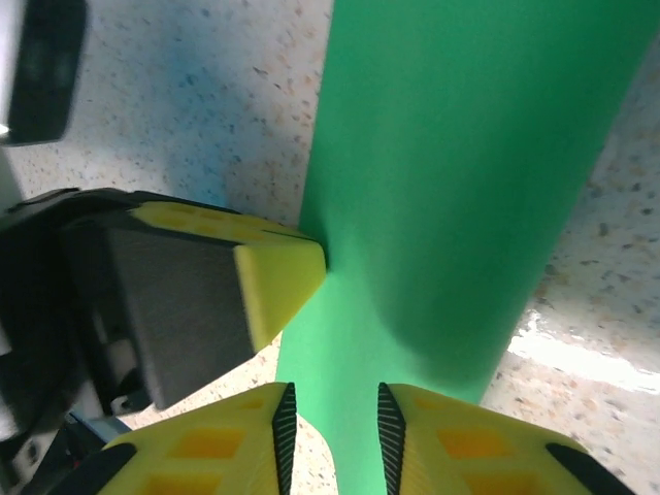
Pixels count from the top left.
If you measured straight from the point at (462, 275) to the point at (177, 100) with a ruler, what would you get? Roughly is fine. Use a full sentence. Between the point at (462, 275) and the point at (177, 100), the distance is 138 millimetres.
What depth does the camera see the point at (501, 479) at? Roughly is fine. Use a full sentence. The depth of the point at (501, 479) is 56 millimetres.
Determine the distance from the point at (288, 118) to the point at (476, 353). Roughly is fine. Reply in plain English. Straight-line distance, the point at (288, 118) to the point at (476, 353): 100 millimetres.
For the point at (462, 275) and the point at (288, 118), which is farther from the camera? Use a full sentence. Comparing how far the point at (462, 275) and the point at (288, 118) are from the camera, the farther is the point at (288, 118).
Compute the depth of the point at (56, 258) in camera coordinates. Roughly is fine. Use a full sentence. From the viewpoint of this photo, the point at (56, 258) is 111 millimetres away.
